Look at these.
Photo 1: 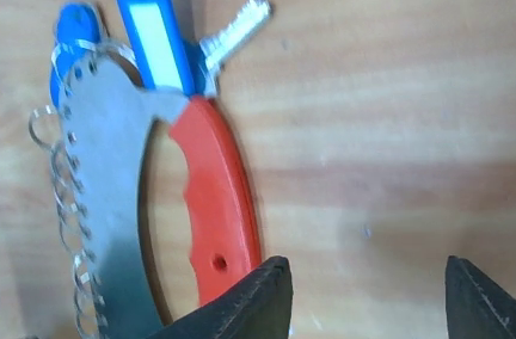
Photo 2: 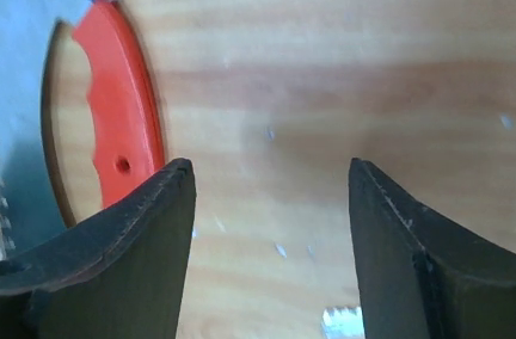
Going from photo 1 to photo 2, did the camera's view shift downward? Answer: yes
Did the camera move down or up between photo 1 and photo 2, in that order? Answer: down
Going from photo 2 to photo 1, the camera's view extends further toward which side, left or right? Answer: left
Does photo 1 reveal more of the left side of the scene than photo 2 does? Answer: yes
